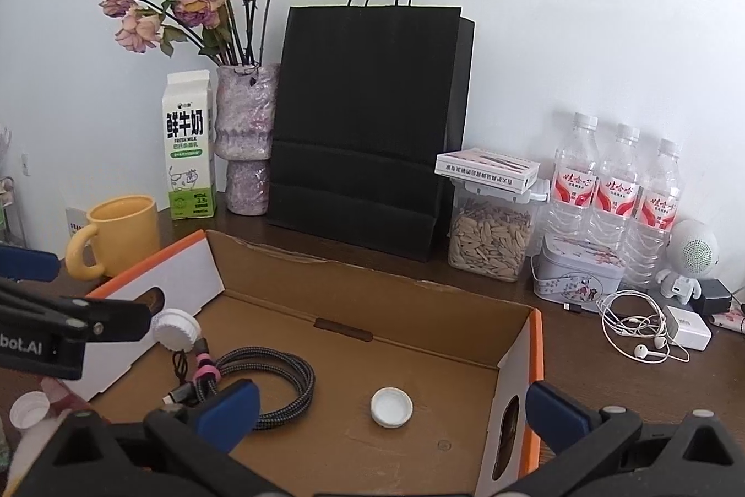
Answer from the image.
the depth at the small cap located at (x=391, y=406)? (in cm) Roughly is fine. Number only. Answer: 29
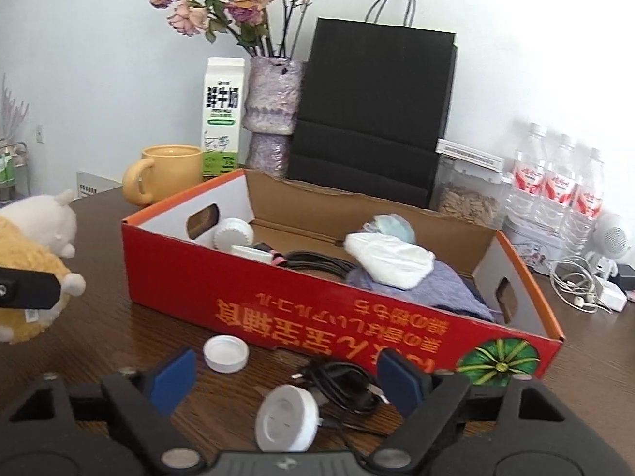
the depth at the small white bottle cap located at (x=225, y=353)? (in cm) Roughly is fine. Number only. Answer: 24
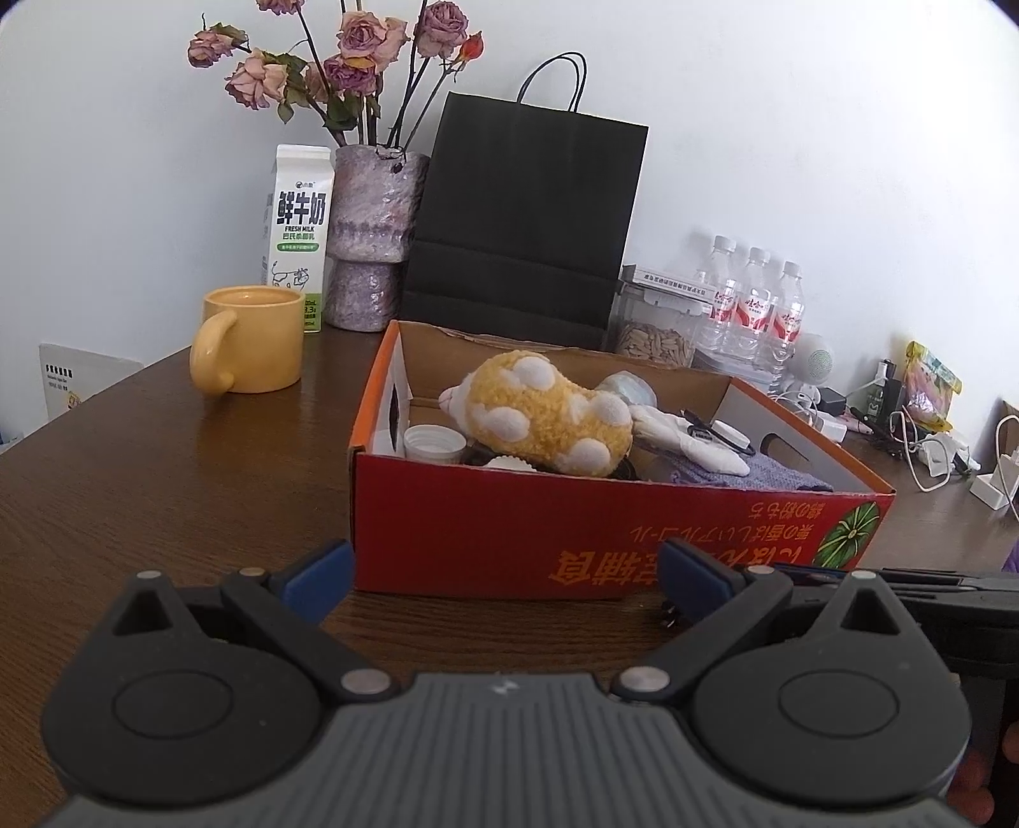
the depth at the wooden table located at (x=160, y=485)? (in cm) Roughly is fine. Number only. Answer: 22
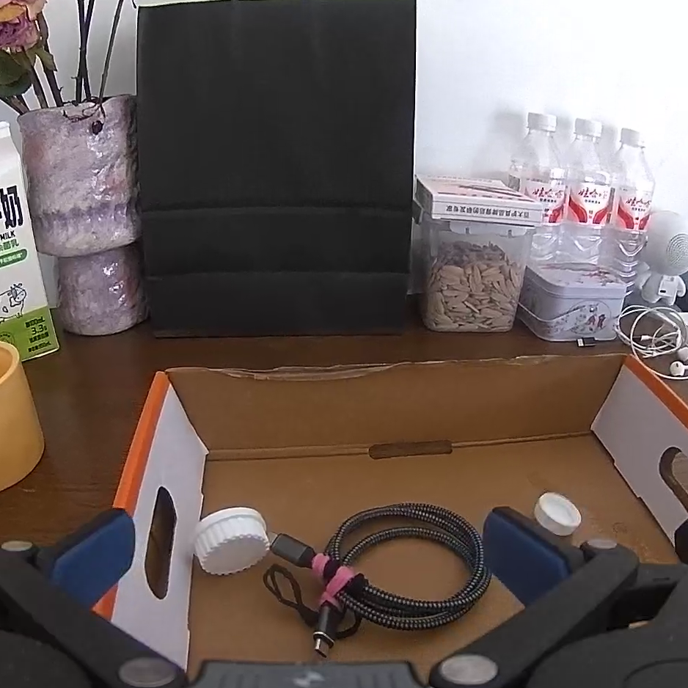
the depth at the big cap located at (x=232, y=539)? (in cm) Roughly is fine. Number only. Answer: 26
